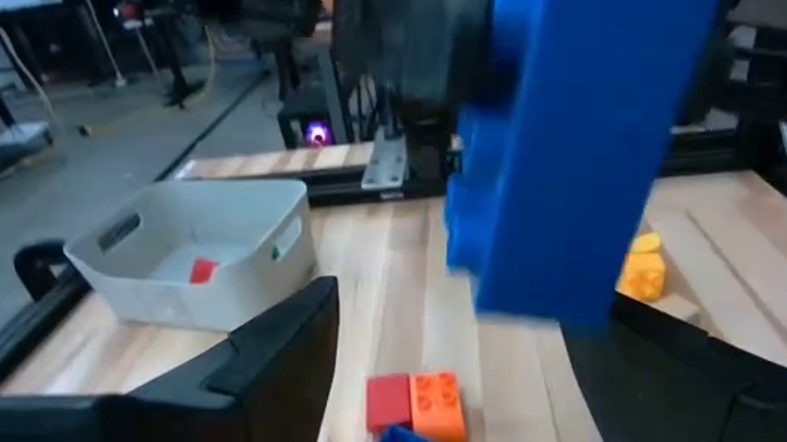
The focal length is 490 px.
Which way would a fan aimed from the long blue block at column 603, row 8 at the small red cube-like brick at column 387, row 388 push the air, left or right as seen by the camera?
left
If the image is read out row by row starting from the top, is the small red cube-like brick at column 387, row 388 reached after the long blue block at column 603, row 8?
yes
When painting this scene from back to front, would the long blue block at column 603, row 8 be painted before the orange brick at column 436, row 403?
no
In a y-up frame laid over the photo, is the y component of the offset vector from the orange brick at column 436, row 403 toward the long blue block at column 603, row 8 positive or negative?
positive
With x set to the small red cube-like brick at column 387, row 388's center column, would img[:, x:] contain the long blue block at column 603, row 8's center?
yes
